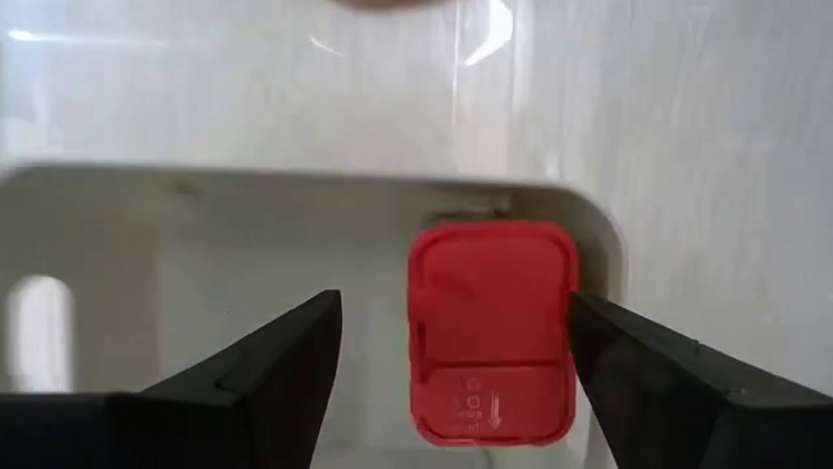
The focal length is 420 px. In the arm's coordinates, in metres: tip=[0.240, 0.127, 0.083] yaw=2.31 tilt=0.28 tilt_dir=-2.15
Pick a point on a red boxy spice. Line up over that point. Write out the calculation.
Red boxy spice: pixel (492, 331)
Going straight down, the gripper lands at: (458, 311)
Error right in the picture ≈ 0.009 m
Error up in the picture ≈ -0.005 m
Picture right, in the arm's axes = (cos(yaw), sin(yaw)) = (cos(2.31), sin(2.31)) = (-0.674, 0.739)
Picture up, in the arm's axes = (-sin(yaw), cos(yaw)) = (-0.739, -0.674)
Move = error right × picture right + error up × picture up = 0.009 × (-0.674, 0.739) + (-0.005) × (-0.739, -0.674) = (-0.002, 0.010) m
Goal = tip + move = (0.240, 0.127) + (-0.002, 0.010) = (0.238, 0.137) m
Distance to move = √((-0.002)² + 0.010²) = 0.010 m
Lined up before the move (within 0.02 m)? 0.010 < 0.02, so yes
